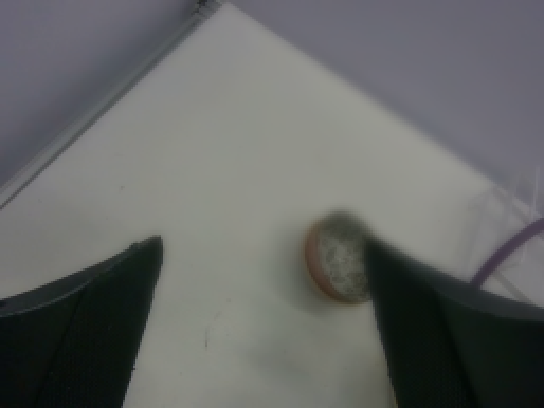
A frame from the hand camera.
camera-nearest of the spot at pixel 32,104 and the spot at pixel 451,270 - the spot at pixel 32,104
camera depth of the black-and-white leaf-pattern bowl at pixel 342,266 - 464 millimetres
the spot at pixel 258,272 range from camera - 434 millimetres
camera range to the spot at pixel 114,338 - 110 millimetres
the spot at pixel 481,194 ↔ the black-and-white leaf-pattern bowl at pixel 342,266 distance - 417 millimetres
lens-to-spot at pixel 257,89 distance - 589 millimetres
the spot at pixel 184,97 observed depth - 517 millimetres
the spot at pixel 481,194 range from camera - 685 millimetres
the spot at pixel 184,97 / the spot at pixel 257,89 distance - 137 millimetres
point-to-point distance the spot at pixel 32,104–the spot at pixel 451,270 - 669 millimetres
